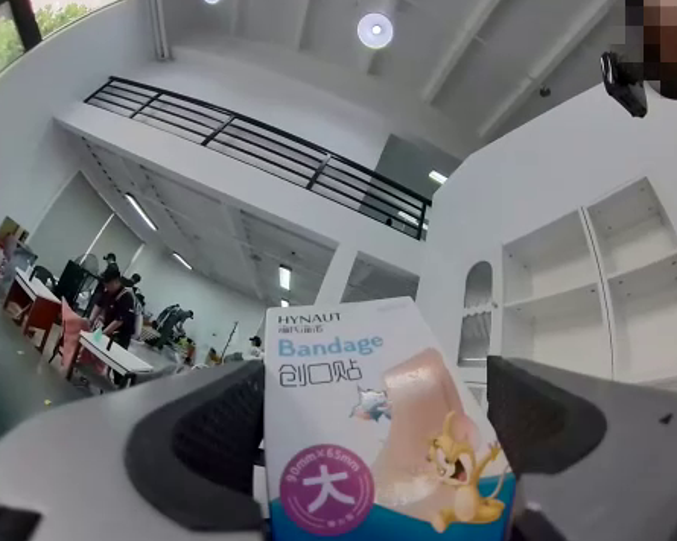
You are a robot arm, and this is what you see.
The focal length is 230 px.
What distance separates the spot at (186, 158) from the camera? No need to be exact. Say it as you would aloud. two hundred twenty-three centimetres
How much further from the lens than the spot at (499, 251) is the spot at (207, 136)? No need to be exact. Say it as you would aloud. one hundred sixty-four centimetres
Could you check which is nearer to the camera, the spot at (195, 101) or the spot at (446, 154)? the spot at (195, 101)
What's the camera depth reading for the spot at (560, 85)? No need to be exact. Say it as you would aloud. two hundred two centimetres
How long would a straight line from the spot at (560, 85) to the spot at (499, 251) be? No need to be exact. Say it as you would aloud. four hundred thirty-three centimetres
